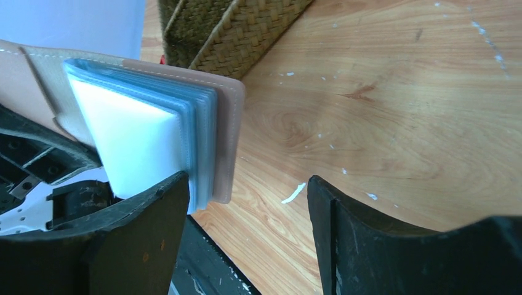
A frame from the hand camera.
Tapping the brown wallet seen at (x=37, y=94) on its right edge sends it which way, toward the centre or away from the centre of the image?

away from the centre

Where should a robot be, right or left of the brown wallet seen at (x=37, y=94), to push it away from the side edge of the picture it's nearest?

left

